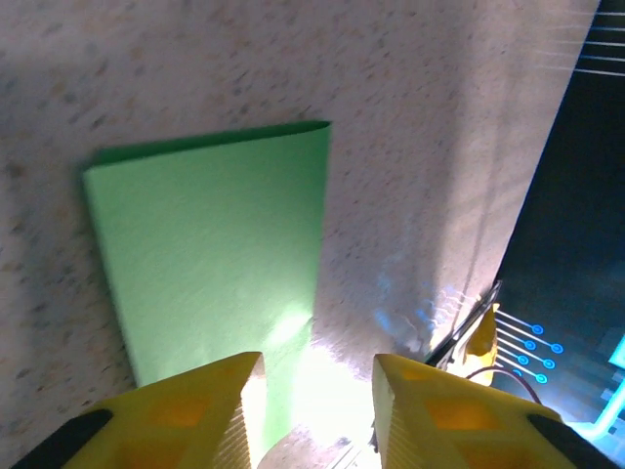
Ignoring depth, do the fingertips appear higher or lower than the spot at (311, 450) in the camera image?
Higher.
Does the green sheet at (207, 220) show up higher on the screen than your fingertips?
Yes.
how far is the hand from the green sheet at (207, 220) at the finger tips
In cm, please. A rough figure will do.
7 centimetres.
